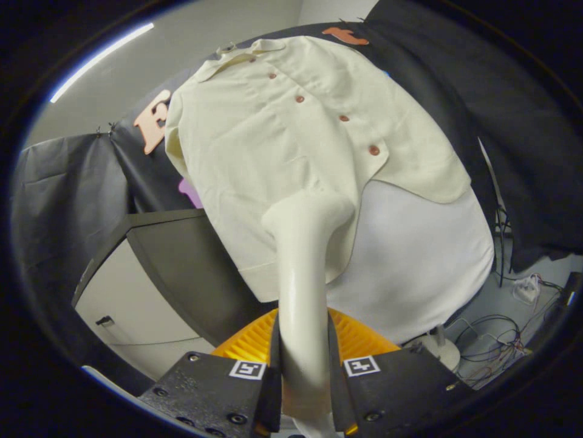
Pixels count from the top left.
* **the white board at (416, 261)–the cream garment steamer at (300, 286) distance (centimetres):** 21
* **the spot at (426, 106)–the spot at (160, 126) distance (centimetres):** 109
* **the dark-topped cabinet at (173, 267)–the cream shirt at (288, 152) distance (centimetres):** 22
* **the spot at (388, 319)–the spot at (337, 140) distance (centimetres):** 32
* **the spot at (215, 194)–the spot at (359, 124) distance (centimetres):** 25
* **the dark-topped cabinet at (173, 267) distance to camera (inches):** 7
